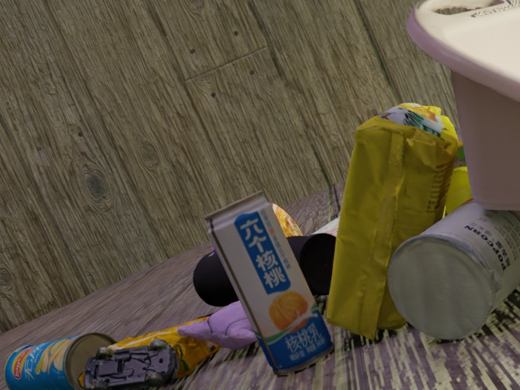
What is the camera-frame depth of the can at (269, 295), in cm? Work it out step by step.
Edges: (230, 204), (307, 367)
Actual size across the view ≈ 13.8 cm
Apparent size = √((307 − 230)² + (367 − 204)²) = 180 px
Focal length ≈ 750 px
Depth = focal length × actual size / apparent size = 750 × 13.8 / 180 = 57.5 cm
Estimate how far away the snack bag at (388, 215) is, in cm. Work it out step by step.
Edges: (414, 103), (368, 339)
Actual size across the view ≈ 20.0 cm
Apparent size = √((414 − 368)² + (339 − 103)²) = 240 px
Depth = focal length × actual size / apparent size = 750 × 20.0 / 240 = 62.5 cm
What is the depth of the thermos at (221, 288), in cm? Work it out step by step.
Edges: (192, 278), (333, 263)
Actual size across the view ≈ 15.3 cm
Apparent size = √((333 − 192)² + (278 − 263)²) = 142 px
Depth = focal length × actual size / apparent size = 750 × 15.3 / 142 = 80.8 cm
